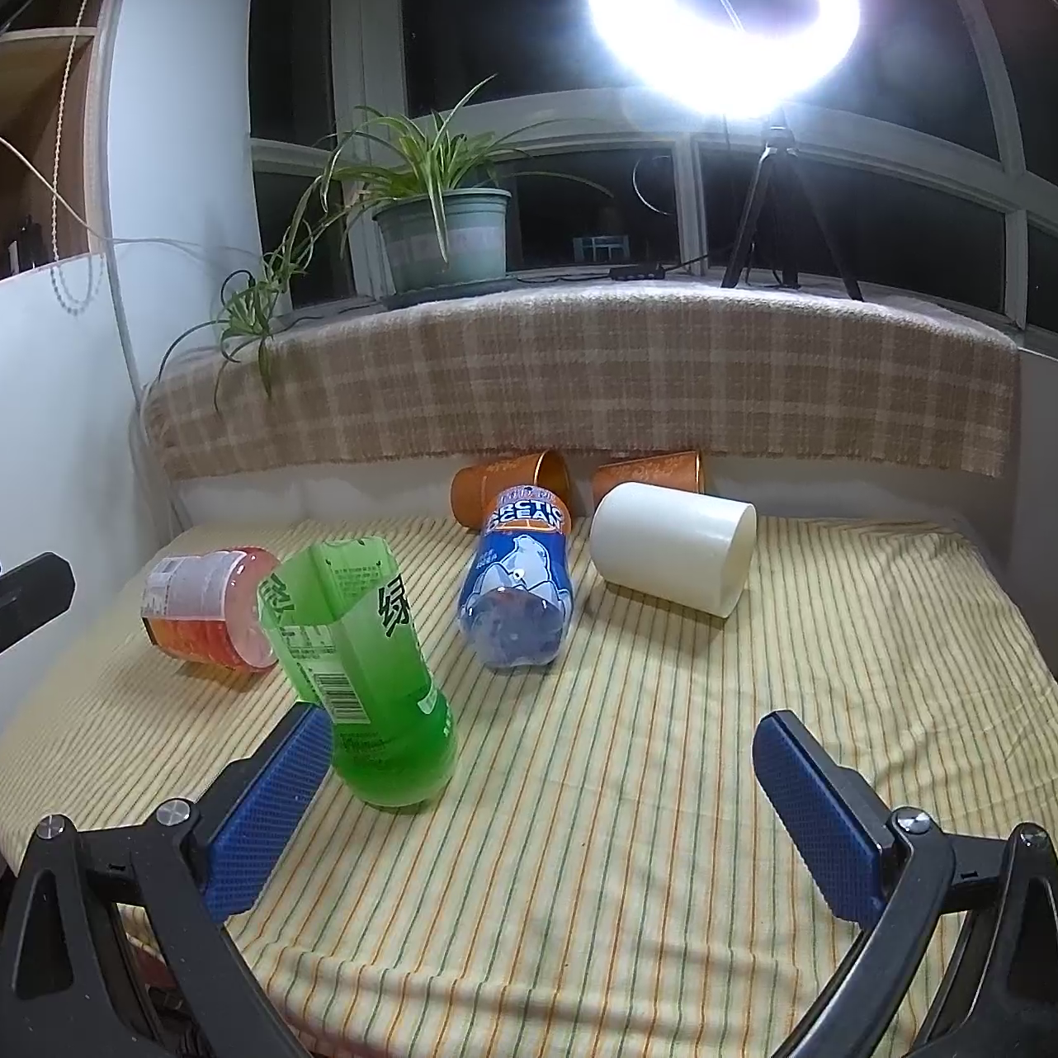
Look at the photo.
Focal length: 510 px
Suppose the frame gets spun around a half turn. Would the orange snack pack then be to the left or right of the white cup?
(A) left
(B) right
-> B
Would the green cut bottle @ column 362, row 671 take up less of the picture if it were relocated to the white cup's position?
(A) yes
(B) no
-> A
If the arm carries something sideways from the blue bottle @ column 519, row 588 to the orange snack pack, which direction does it move across the picture, left or right?
(A) left
(B) right
-> A
If the two objects were slid sideways until they lined up along the camera's line of sight, which would be blocked from view, the orange snack pack or the green cut bottle @ column 362, row 671?
(A) the orange snack pack
(B) the green cut bottle
-> A
Suppose a robot labels objects in order along a horizontal pass, and the green cut bottle @ column 362, row 671 gets an earlier label than the white cup. Did it start at the right or left?
(A) left
(B) right
-> A
If the photo were rotated a quarter turn clockwise, would the green cut bottle @ column 362, row 671 end up nearer the bottom or top?
(A) bottom
(B) top
-> B
